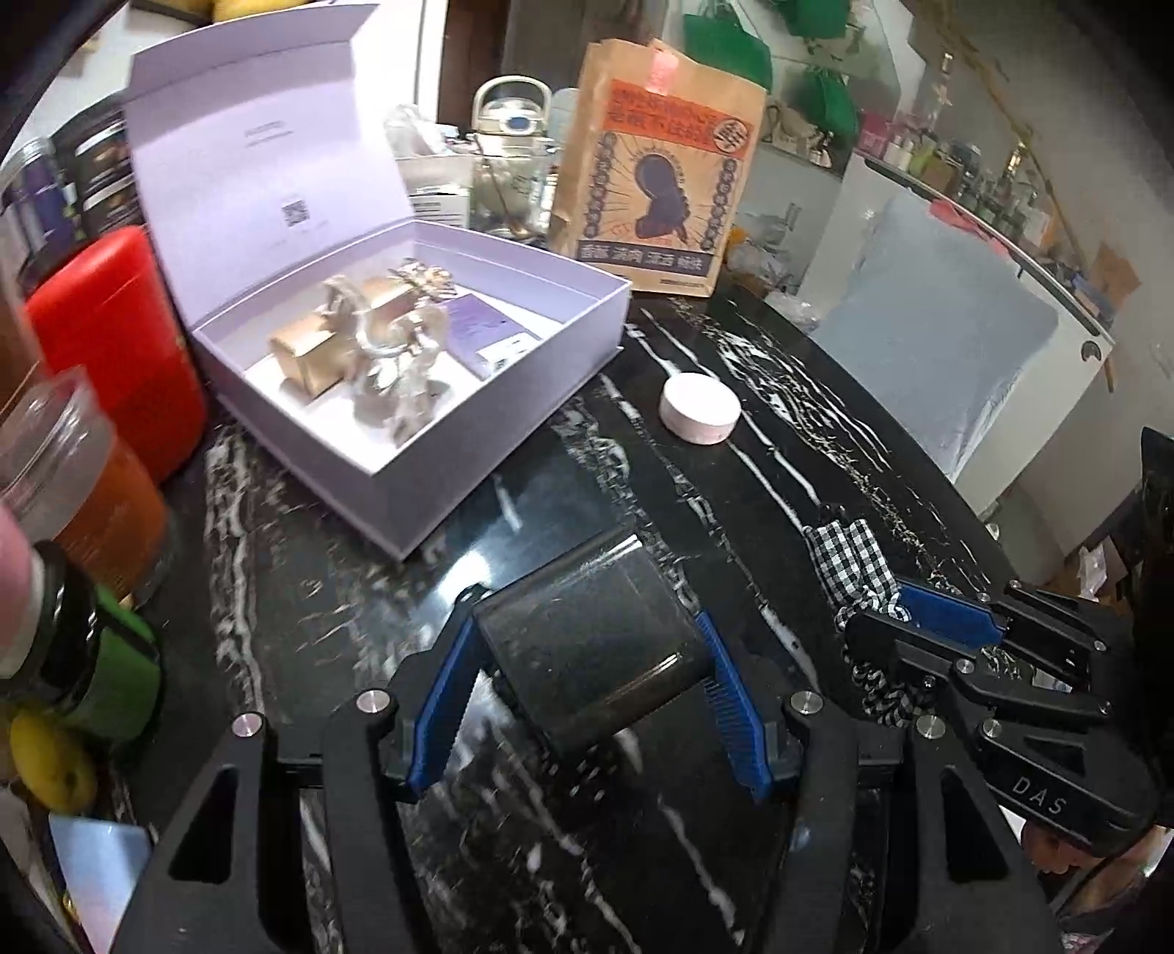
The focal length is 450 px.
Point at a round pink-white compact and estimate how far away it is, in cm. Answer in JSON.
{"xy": [698, 408], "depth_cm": 26.2}
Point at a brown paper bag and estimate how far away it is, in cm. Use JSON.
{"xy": [661, 169], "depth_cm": 29.9}
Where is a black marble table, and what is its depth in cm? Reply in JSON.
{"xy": [661, 845], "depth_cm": 13.5}
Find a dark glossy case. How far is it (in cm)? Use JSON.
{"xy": [591, 646], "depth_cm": 9.4}
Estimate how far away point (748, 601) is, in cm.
21.0
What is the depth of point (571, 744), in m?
0.087
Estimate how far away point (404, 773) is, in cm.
6.2
